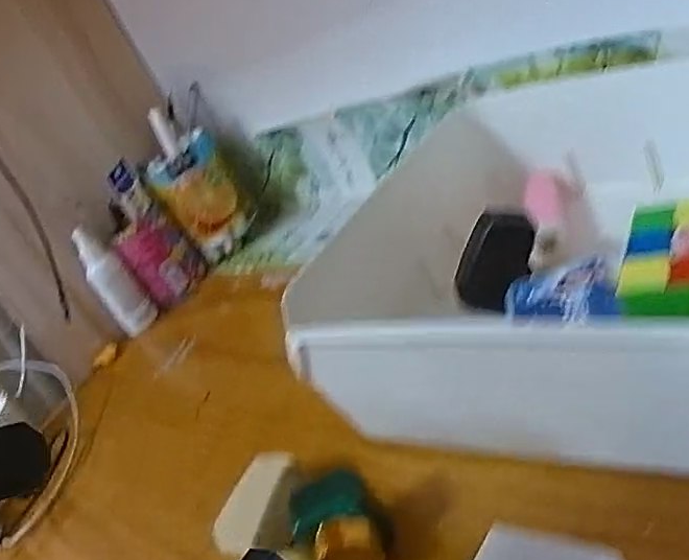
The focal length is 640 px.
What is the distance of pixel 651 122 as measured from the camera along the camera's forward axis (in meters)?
0.37

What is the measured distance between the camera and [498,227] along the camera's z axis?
0.33 metres

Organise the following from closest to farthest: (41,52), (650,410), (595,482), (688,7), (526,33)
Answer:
(650,410) < (595,482) < (688,7) < (526,33) < (41,52)

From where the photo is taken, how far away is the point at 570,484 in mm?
247

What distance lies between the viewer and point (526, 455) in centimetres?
26.6

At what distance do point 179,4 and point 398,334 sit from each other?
0.53 metres

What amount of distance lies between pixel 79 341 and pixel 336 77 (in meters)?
0.40

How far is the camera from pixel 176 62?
0.69 m

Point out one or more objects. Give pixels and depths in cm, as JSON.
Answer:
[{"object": "white bin", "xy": [639, 395], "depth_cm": 19.8}]

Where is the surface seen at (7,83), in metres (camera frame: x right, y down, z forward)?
(-0.380, -0.224, 0.620)

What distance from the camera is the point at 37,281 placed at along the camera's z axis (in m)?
0.66

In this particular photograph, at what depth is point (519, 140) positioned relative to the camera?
43.7 cm

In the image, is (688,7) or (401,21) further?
(401,21)

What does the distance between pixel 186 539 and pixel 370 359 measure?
18.5 centimetres

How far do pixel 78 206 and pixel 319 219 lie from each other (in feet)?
0.91

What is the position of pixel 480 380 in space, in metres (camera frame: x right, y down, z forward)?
(0.052, 0.039, 0.241)

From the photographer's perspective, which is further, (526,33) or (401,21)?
(401,21)

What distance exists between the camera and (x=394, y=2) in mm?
465
